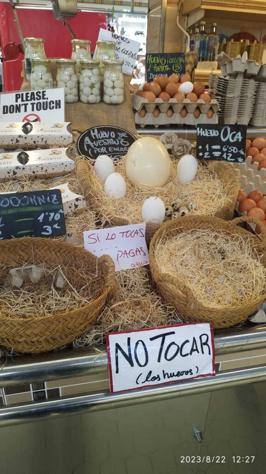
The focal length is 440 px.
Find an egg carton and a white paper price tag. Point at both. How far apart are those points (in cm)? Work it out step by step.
Egg carton: pixel (172, 104), depth ≈ 151.9 cm
White paper price tag: pixel (160, 356), depth ≈ 86.6 cm
Offset in the image plane ≈ 70.2 cm
Depth offset = 151.9 − 86.6 = 65.3 cm
Total distance = √(offset in the image plane² + depth offset²) = √(70.2² + 65.3²) = 95.9 cm
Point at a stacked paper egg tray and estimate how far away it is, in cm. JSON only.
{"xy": [176, 112], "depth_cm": 153.5}
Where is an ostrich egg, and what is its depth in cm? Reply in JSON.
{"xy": [148, 163], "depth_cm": 121.5}
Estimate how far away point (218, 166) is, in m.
1.352
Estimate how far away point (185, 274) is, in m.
1.018
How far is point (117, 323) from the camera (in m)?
0.930
